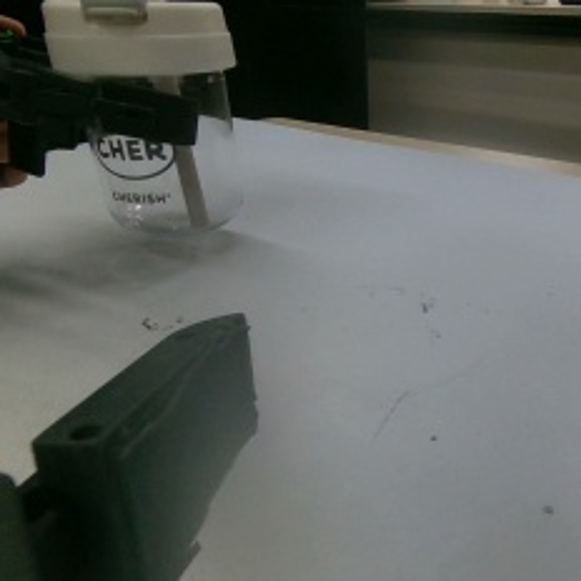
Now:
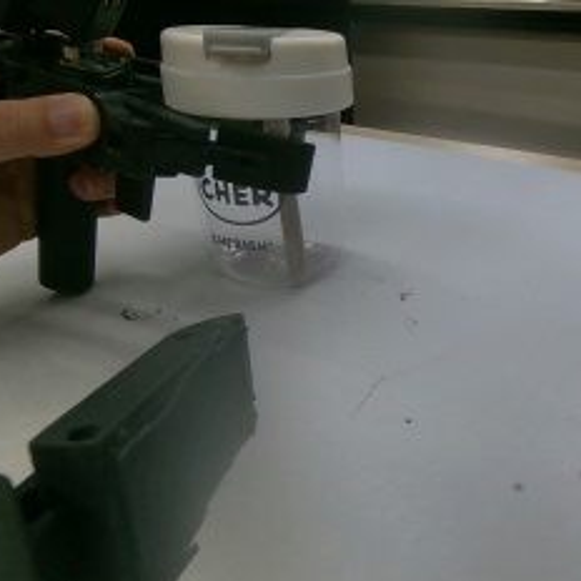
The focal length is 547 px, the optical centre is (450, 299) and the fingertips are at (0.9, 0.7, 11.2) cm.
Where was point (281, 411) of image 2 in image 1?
[302, 426]
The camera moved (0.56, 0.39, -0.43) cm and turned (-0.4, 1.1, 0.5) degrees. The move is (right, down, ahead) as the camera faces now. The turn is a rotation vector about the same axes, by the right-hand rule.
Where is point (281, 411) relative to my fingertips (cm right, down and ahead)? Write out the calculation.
Match in image 1: (302, 426)
Lens distortion: small
Corrected for the turn = (302, 426) rotated by (0.4, -1.1, -0.5) degrees = (292, 424)
Shift in y = 424 - 411 = 13 px
Pixels from centre = 424 - 299 = 125 px
Depth = (focal length * move down - pixels from centre * move ahead) / shift = (547 * 0.39 - 125 * (-0.43)) / 13 = (213.33 - (-53.75)) / 13 = 267.08 / 13 = 20.5 cm
Right of the camera = (x - centre x) * depth / focal length = (281 - 450) * 20.5 / 547 = -6.3 cm
Down from the camera = (y - centre y) * depth / focal length = (411 - 299) * 20.5 / 547 = 4.2 cm
Offset = (right, down, depth) - fingertips = (-6.3, 4.2, 20.5) - (0.9, 0.7, 11.2) = (-7.2, 3.5, 9.3) cm
Is that point where the fingertips would close? no
